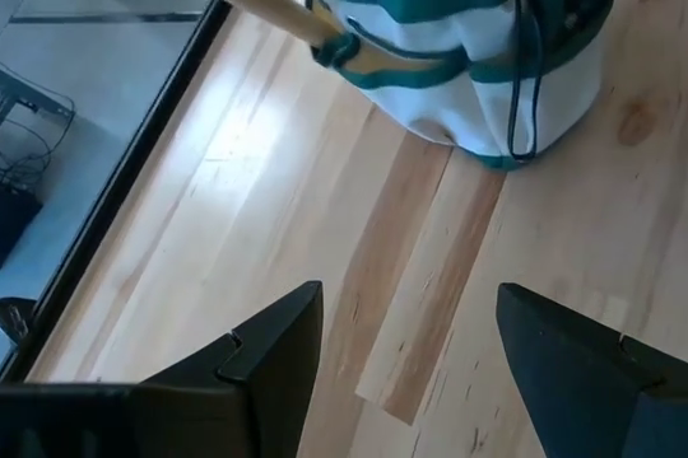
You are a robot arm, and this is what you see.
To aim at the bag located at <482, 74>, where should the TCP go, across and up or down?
The planar move that aligns the end effector with the bag is 4.2 centimetres right and 5.9 centimetres up.

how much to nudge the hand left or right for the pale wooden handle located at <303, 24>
Centering the tool tip on the pale wooden handle located at <303, 24> calls for a sideways translation of 4.8 centimetres left.

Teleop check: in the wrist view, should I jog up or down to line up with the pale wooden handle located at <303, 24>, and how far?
In gripper coordinates, the vertical delta from the gripper's pointing axis to the pale wooden handle located at <303, 24> is 8.7 centimetres up.

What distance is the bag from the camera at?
The bag has a depth from the camera of 19.4 centimetres.

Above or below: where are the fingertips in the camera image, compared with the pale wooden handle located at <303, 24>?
The fingertips appear below the pale wooden handle located at <303, 24> in the camera image.

